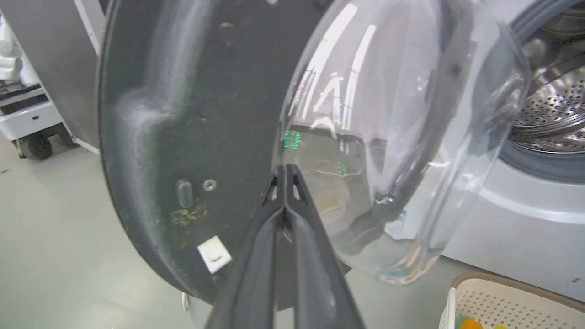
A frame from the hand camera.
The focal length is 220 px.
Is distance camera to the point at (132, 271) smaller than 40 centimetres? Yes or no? No
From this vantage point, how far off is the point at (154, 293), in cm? 62.3 centimetres
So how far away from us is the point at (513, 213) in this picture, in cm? 43.5 centimetres
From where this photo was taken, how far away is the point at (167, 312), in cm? 57.7 centimetres
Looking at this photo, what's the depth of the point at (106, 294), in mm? 621 millimetres
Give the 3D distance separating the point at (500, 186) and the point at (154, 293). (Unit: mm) 902 millimetres
